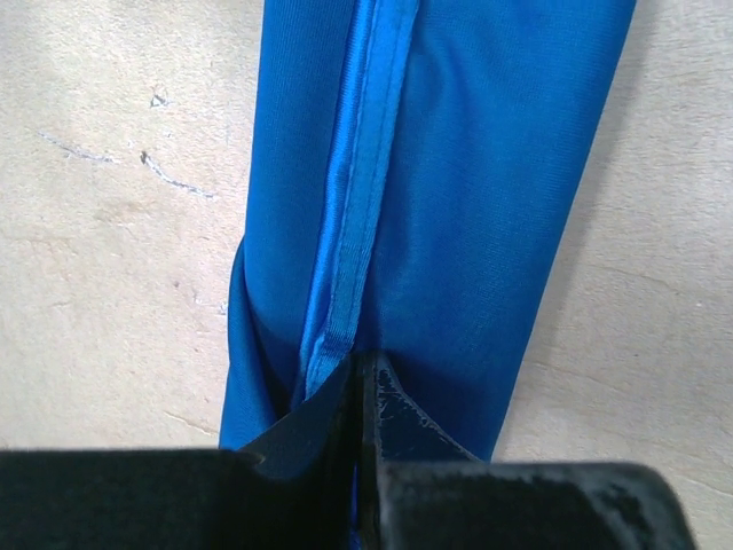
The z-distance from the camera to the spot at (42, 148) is 0.180 meters.
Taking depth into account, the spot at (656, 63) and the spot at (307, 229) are 0.094 meters apart.
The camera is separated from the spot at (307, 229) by 0.139 meters.
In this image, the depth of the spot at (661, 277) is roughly 0.119 meters.
